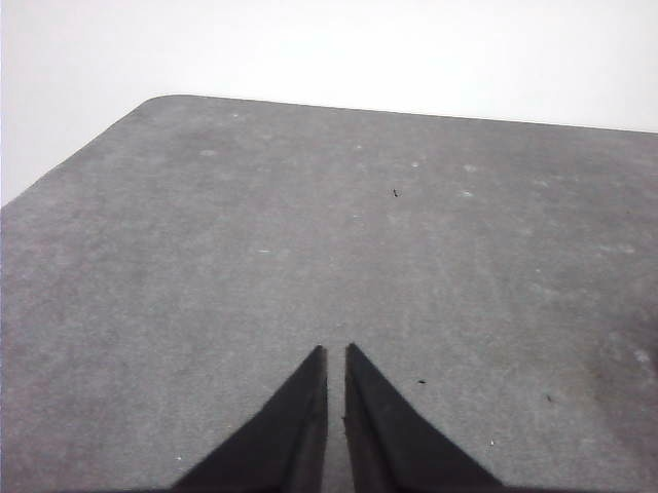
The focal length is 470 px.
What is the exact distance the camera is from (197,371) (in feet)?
0.882

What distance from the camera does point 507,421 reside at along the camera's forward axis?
0.833 feet

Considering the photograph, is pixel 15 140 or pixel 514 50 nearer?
pixel 514 50

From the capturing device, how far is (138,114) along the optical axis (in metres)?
0.629

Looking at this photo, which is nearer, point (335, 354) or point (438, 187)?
point (335, 354)

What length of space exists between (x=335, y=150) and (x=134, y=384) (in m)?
0.381

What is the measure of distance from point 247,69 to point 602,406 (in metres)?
0.614

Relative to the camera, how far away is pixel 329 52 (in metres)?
0.672

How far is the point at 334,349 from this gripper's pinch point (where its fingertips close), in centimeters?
17.0

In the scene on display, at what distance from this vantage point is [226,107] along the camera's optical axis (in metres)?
0.679

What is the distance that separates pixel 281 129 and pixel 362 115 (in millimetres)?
139

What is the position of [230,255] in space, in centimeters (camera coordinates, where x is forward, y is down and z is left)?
(36.7, 0.7, 8.3)

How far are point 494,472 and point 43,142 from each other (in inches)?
30.66

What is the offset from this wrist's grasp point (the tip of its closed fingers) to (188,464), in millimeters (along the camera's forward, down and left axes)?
(98, 73, 71)

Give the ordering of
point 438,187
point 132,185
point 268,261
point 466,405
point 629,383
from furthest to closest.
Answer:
point 438,187
point 132,185
point 268,261
point 629,383
point 466,405

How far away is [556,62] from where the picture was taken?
2.211ft

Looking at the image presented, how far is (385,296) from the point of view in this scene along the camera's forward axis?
1.108 ft

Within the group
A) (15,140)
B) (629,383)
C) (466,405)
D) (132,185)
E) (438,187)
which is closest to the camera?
(466,405)

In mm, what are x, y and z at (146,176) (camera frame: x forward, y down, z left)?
(476, -72, 193)

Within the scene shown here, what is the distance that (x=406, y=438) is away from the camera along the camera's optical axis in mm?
78

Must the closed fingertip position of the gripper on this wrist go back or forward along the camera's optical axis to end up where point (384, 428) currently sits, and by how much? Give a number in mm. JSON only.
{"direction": "back", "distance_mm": 42}

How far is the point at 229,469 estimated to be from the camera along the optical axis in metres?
0.071

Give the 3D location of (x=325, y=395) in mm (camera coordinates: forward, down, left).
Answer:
(110, 35, 3)

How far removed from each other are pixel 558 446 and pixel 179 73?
66.5 cm

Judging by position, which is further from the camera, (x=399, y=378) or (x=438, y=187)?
(x=438, y=187)

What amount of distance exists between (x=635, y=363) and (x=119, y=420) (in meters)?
0.307

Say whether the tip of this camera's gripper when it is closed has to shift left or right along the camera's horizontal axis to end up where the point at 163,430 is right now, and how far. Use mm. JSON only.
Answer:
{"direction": "left", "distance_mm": 88}
